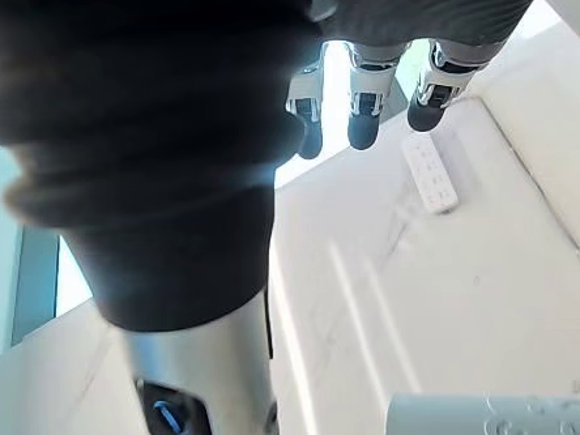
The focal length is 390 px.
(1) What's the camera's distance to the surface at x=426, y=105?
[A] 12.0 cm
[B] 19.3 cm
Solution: B
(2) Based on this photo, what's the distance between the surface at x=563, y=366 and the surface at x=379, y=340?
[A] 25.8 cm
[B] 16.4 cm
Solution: A
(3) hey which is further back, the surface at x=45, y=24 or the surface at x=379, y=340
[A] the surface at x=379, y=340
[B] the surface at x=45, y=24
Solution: A
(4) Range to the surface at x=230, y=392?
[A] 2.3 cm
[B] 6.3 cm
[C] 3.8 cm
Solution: B
